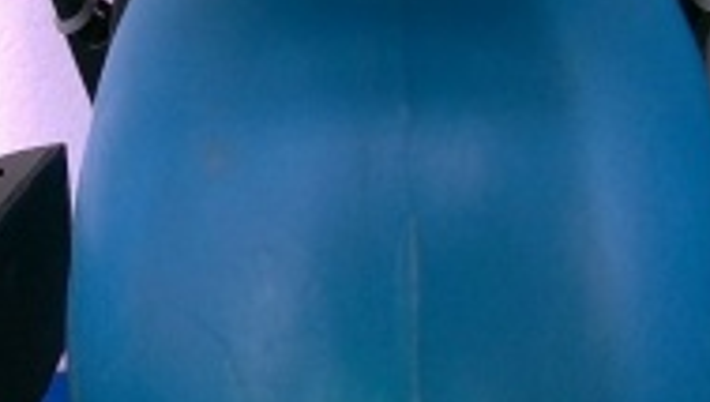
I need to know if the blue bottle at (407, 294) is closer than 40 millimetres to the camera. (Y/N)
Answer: N
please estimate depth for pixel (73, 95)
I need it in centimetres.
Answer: Depth: 28.7 centimetres.
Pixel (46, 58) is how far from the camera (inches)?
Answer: 11.1 inches, roughly.
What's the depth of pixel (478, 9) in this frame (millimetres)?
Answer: About 60 millimetres.
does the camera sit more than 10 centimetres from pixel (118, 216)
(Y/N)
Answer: N
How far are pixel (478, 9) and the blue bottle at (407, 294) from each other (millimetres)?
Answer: About 21 millimetres apart.
